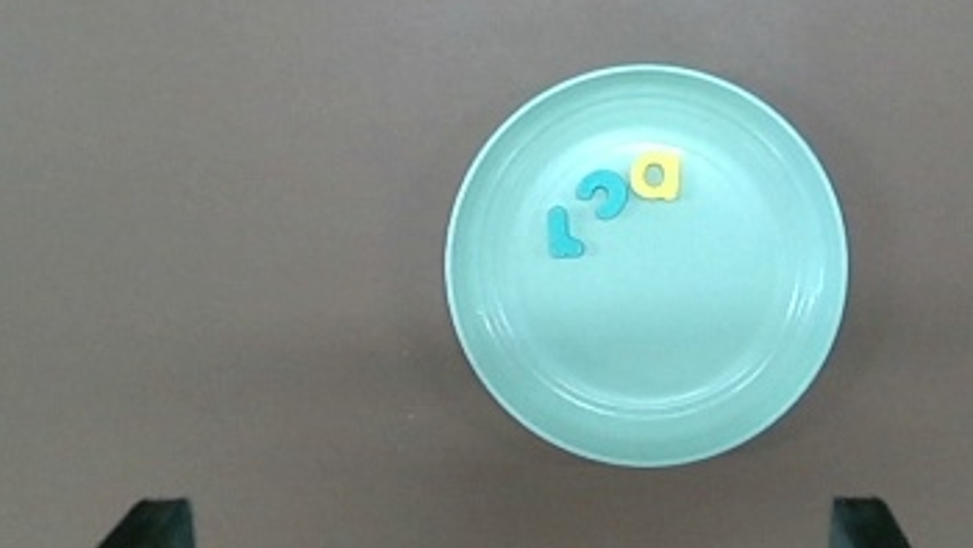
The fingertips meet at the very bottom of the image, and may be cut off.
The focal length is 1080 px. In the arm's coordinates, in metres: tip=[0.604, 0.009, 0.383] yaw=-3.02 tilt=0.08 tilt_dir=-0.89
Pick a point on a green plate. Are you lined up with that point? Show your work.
Green plate: at (646, 240)
Going straight down, the gripper lands at: (597, 219)
Error right in the picture ≈ 0.025 m
Error up in the picture ≈ -0.011 m
Picture right, in the arm's axes = (cos(yaw), sin(yaw)) = (cos(-3.02), sin(-3.02)) = (-0.993, -0.121)
Picture up, in the arm's axes = (-sin(yaw), cos(yaw)) = (0.121, -0.993)
Move = error right * picture right + error up * picture up = 0.025 * (-0.993, -0.121) + (-0.011) * (0.121, -0.993) = (-0.026, 0.008) m
Target = tip + move = (0.604, 0.009) + (-0.026, 0.008) = (0.578, 0.017) m
Length of the move = sqrt((-0.026)^2 + 0.008^2) = 0.027 m
Lined up (within 0.02 m)? 0.027 >= 0.02, so no
